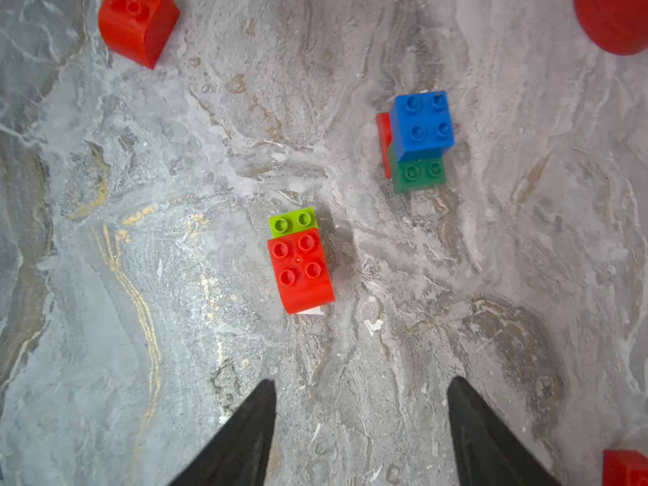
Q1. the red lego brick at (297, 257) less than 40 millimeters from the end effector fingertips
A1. No.

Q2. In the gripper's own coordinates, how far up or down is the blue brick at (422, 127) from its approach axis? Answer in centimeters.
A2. It's 7.2 centimeters up in the gripper's frame.

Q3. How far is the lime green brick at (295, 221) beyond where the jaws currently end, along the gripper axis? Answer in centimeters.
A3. 10.7 centimeters in the pointing direction.

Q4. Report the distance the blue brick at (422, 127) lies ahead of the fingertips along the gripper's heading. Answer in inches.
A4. 4.2 inches or so.

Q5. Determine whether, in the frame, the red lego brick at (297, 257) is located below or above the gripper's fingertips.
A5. In the frame, the red lego brick at (297, 257) is above the gripper's fingertips.

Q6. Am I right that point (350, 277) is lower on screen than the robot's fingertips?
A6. No.

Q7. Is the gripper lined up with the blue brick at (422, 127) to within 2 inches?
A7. No.

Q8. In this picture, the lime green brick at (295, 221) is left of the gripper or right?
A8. Should be left.

